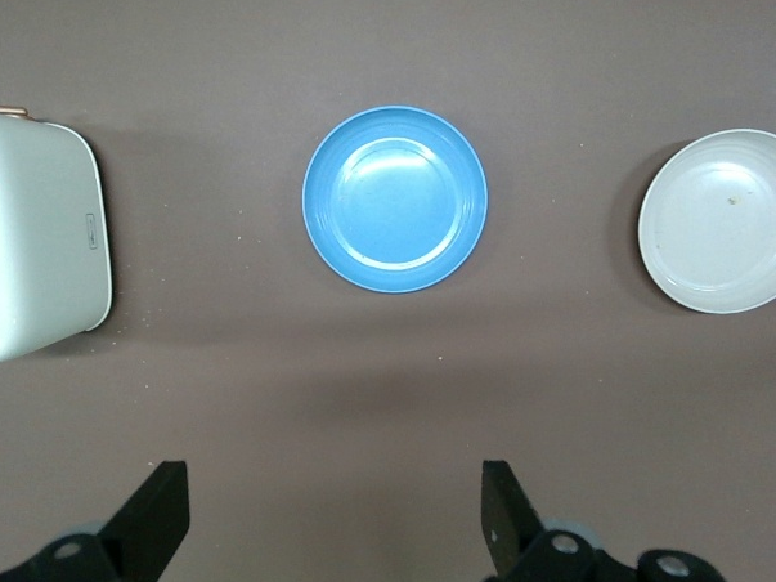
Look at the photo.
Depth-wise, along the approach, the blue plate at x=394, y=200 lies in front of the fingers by 39.8 centimetres.
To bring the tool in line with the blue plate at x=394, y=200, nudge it right.
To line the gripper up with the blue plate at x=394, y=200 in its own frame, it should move 3.8 centimetres right and 11.8 centimetres up.
